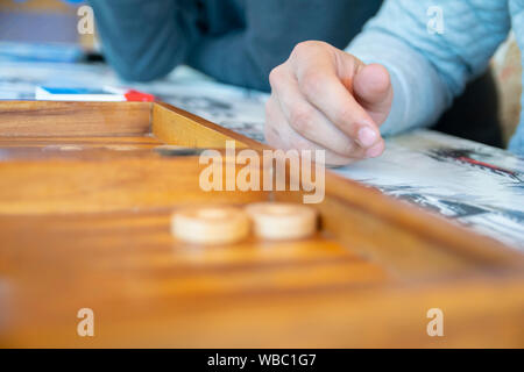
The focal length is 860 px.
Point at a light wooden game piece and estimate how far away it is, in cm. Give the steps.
Pixel: (211, 226)
Edges: (171, 224), (248, 226)
Span in the image = sqrt((248 - 171)^2 + (226 - 224)^2) = 77 px
True span ≈ 3.1 cm
Depth = focal length * true span / span in the image = 860 * 3.1 / 77 = 34.6 cm
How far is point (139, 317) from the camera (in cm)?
27.3
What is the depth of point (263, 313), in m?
0.274
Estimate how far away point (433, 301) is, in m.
0.281
